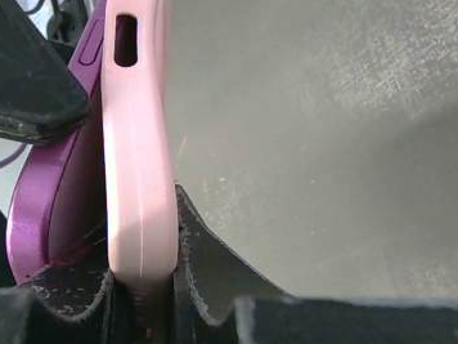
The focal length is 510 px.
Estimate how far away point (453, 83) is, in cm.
23.6
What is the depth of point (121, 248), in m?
0.083
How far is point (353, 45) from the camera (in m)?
0.281
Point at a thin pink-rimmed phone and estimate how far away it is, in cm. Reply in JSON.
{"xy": [143, 218], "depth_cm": 8.4}
